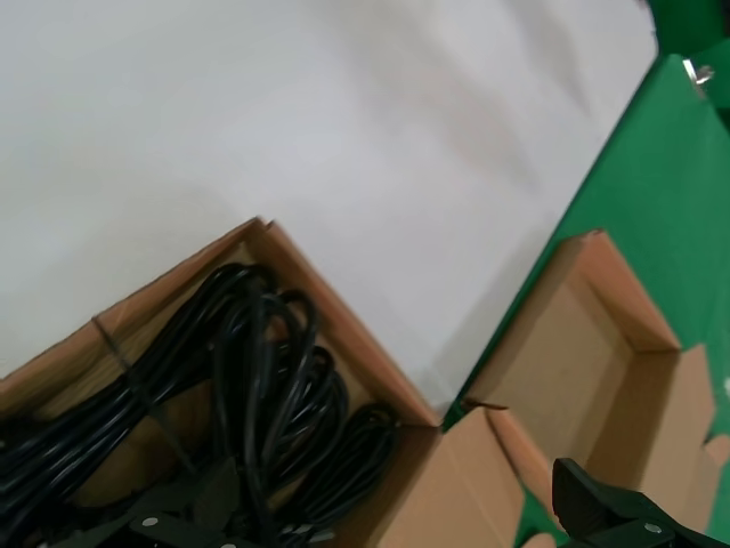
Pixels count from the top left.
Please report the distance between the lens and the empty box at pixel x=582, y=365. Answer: 48.6 cm
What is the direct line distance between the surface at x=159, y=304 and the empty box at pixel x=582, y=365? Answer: 43.0 cm
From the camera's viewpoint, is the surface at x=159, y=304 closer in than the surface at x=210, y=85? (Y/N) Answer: Y
